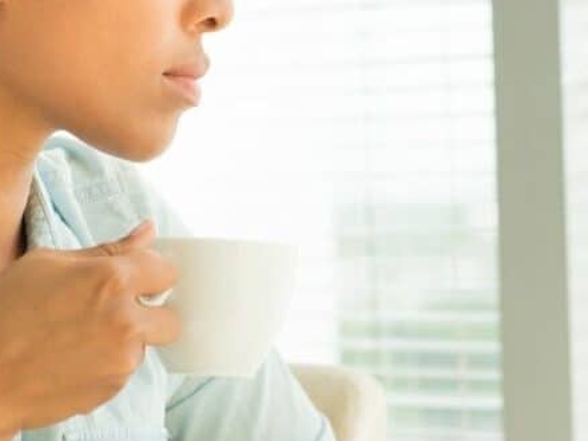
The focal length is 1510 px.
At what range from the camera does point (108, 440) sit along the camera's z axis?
121 centimetres

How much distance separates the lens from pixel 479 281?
2.04m

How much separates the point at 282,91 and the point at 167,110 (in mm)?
1072

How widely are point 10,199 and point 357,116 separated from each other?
0.96m

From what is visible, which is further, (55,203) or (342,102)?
(342,102)

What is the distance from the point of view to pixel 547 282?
1869mm

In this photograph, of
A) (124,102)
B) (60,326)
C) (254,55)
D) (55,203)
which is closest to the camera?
(60,326)

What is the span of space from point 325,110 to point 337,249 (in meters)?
0.20

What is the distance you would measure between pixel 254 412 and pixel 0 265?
259 millimetres

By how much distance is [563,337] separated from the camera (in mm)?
1858

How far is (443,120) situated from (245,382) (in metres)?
0.80

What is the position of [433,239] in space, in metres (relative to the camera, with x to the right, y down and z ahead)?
(0.19, 0.03, 2.07)

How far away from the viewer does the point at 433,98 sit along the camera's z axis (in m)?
2.06

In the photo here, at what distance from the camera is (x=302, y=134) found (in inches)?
86.0

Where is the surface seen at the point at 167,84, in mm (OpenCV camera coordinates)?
(-95, -102, 1138)

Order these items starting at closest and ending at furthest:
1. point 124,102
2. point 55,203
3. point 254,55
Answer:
point 124,102 < point 55,203 < point 254,55

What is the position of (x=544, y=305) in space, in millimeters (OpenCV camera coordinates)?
(312, 106, 1872)

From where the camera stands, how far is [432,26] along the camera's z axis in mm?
2063

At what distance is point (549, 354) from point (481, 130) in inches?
13.1

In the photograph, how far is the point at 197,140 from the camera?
2268 millimetres

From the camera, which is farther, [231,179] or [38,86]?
[231,179]

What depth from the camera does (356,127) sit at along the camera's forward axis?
2.13 meters

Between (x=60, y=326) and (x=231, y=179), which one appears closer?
(x=60, y=326)
